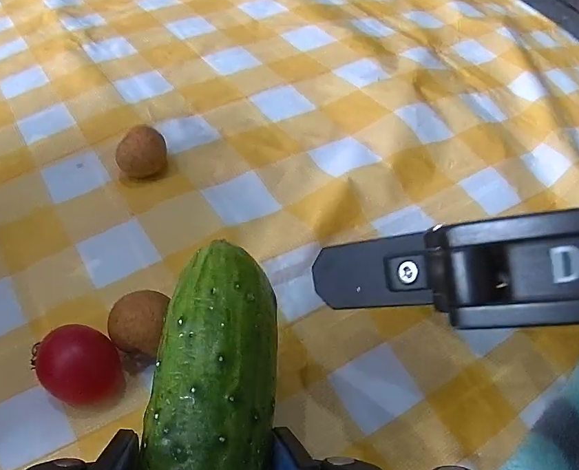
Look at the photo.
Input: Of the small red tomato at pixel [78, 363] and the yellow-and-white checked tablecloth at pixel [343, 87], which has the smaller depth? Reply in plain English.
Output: Between the small red tomato at pixel [78, 363] and the yellow-and-white checked tablecloth at pixel [343, 87], the lens is nearest to the small red tomato.
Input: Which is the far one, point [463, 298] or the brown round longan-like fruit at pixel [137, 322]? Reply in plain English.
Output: Given point [463, 298] and the brown round longan-like fruit at pixel [137, 322], the farther one from the lens is the brown round longan-like fruit at pixel [137, 322].
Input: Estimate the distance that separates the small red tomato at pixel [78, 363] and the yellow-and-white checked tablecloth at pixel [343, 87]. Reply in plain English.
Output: The direct distance between the small red tomato at pixel [78, 363] and the yellow-and-white checked tablecloth at pixel [343, 87] works out to 23.0 cm.
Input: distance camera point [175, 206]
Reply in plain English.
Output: The z-distance from the camera to point [175, 206] is 23.6 cm.
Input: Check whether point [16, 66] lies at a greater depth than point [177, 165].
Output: yes
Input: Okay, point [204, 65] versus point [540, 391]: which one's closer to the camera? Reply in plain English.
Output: Comparing point [204, 65] and point [540, 391], the smaller distance from the camera belongs to point [540, 391].
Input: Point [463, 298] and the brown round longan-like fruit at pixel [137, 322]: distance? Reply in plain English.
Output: Taking depth into account, point [463, 298] and the brown round longan-like fruit at pixel [137, 322] are 11.3 cm apart.
